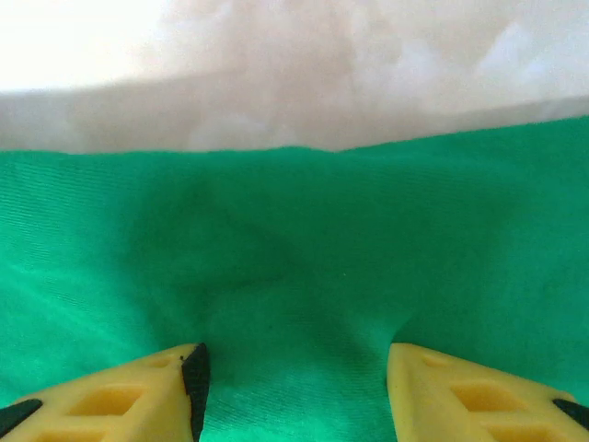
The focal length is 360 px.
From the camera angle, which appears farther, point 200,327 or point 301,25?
point 200,327

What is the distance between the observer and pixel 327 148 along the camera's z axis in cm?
8.3

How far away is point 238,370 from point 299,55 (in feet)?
0.266

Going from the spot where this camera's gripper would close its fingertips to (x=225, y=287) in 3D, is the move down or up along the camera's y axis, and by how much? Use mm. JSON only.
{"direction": "up", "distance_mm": 19}

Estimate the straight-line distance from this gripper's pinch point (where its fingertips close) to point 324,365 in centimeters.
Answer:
0.9

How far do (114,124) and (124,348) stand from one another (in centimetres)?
5.9

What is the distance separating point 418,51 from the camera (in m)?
0.074

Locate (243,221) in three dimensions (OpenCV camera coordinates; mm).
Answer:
(-12, -1, 88)

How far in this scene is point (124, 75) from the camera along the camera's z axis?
8.4cm

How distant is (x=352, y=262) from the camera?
0.300 feet

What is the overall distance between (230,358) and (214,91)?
69mm

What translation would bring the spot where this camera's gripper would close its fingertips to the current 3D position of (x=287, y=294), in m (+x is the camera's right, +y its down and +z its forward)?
(-0.002, -0.017, 0.002)

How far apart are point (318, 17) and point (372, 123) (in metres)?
0.025

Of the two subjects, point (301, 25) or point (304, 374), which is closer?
point (301, 25)

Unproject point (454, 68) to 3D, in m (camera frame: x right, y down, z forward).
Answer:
(0.033, -0.032, 0.074)

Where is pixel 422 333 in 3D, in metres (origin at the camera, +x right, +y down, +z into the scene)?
(0.034, 0.029, 0.097)

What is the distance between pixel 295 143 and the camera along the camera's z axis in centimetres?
8.3

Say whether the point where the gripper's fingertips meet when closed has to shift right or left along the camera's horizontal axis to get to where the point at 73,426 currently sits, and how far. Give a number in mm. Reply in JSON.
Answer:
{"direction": "left", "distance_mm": 37}

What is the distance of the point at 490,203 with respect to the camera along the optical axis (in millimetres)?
87

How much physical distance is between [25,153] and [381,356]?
10.5 centimetres

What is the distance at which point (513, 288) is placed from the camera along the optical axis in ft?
0.305

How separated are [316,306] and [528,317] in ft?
0.184

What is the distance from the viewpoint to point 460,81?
0.246 feet

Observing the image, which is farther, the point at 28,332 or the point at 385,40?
the point at 28,332

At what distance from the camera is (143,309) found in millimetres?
94
